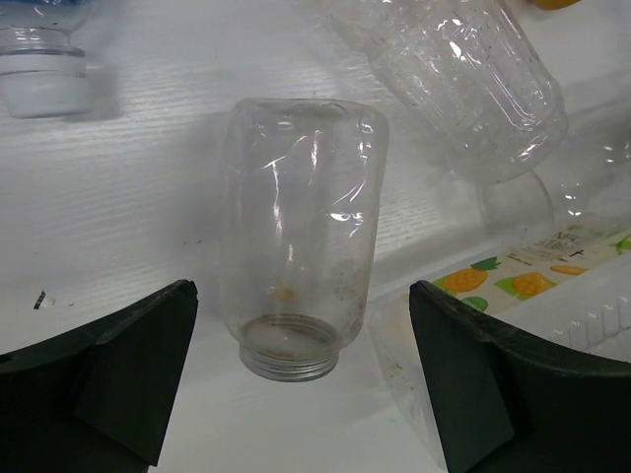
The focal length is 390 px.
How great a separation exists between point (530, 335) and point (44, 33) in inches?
7.32

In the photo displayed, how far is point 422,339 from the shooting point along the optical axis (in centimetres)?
13.5

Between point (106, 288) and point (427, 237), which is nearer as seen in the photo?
point (106, 288)

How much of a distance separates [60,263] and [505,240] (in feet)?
0.89

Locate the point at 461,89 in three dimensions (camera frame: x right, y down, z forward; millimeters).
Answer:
(69, -74, 185)

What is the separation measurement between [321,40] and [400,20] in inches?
1.77

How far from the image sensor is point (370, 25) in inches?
7.44

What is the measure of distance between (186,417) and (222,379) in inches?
1.30

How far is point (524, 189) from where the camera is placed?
0.845 feet

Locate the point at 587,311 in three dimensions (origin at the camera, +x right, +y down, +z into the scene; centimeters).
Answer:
(14.1, 3.7, 20.0)

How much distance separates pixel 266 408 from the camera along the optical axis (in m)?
0.25

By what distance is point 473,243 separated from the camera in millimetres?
259

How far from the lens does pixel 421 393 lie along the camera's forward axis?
197 mm

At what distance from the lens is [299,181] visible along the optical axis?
0.709ft

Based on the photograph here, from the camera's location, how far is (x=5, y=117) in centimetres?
17.6

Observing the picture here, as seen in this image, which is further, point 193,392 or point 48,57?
point 193,392

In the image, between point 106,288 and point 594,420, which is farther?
point 106,288
